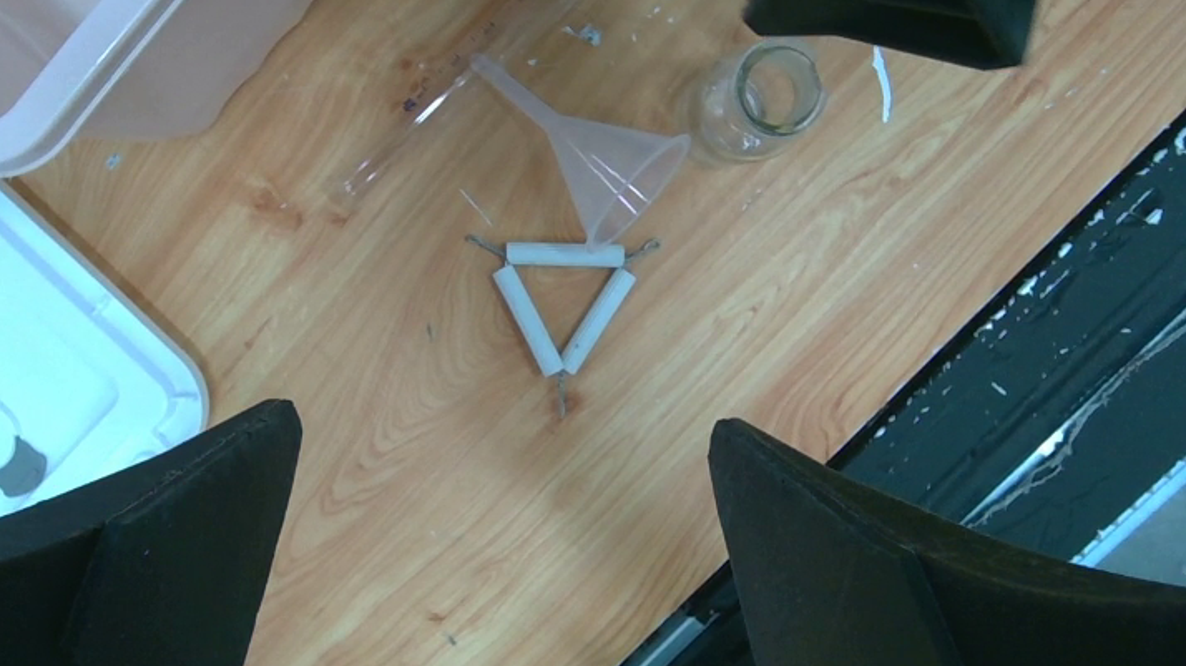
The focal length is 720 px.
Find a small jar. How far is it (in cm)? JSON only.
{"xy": [758, 97], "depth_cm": 25.3}
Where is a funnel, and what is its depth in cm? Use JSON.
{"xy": [622, 160], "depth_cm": 33.3}
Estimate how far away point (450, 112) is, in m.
0.33
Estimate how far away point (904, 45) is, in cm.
19.3
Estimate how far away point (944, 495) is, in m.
0.35
